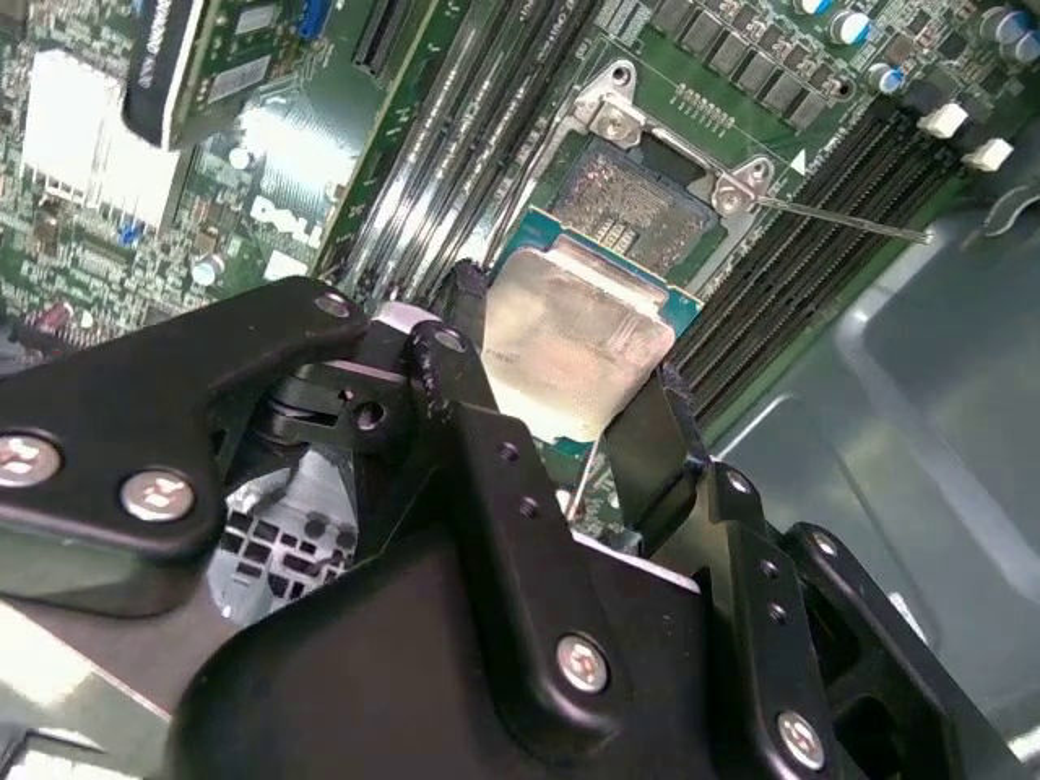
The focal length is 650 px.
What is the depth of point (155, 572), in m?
0.06
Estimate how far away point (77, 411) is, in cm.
6.3
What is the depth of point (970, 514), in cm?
16.7
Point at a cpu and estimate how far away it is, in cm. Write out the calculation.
Pixel: (577, 342)
Edge pixels: (485, 293), (643, 382)
Span in the image = √((643 - 485)² + (382 - 293)²) = 181 px
Actual span ≈ 4.2 cm
Distance from the camera = focal length × actual span / span in the image = 650 × 4.2 / 181 = 15.1 cm
